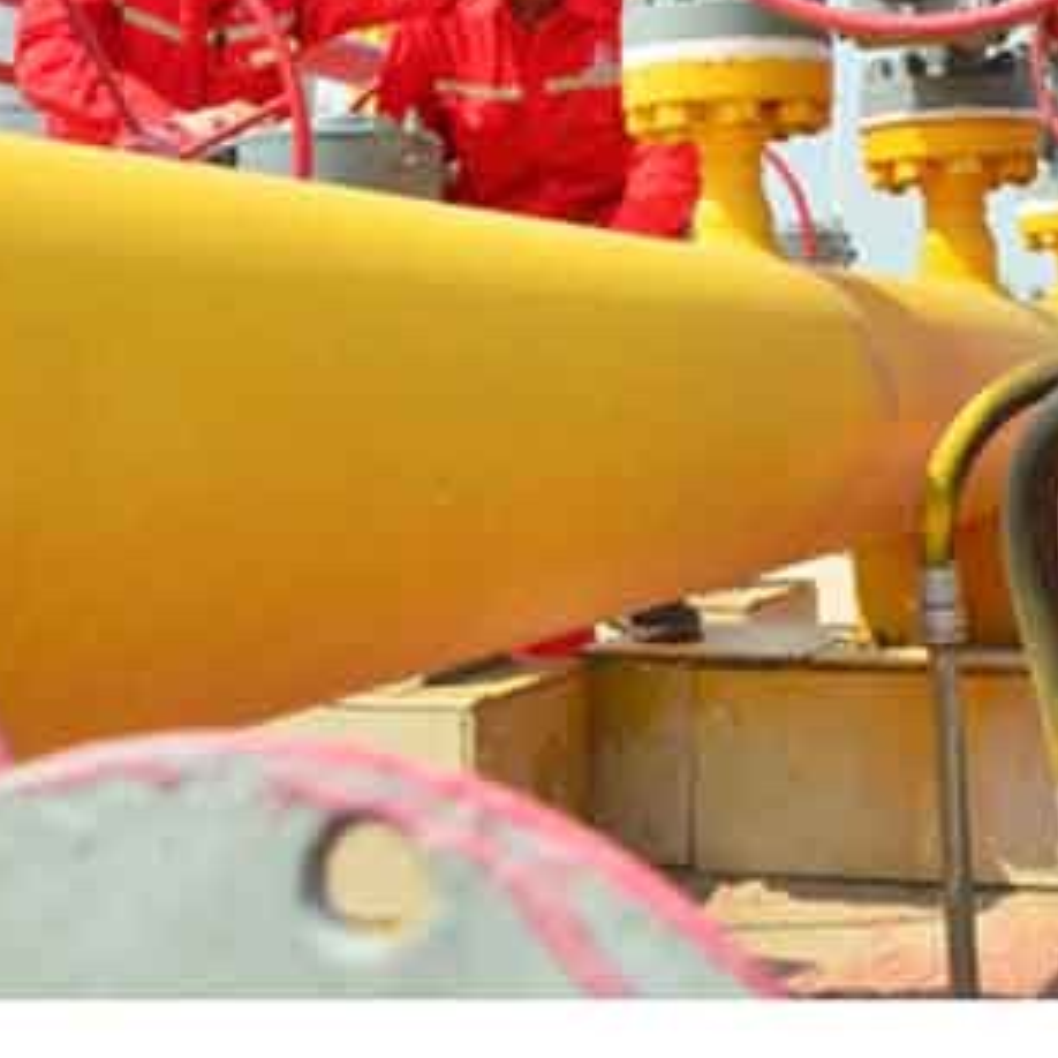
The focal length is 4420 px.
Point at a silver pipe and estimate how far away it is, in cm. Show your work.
Position in the image: (956, 824)
Endpoints: (942, 644), (962, 997)
Apparent size = √((962 − 942)² + (997 − 644)²) = 354 px
Actual size ≈ 30.1 cm
Distance from the camera = focal length × actual size ÷ apparent size = 4420 × 30.1 ÷ 354 = 375.8 cm
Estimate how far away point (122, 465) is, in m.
2.554
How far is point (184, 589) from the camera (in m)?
2.625
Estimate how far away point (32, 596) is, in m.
2.507
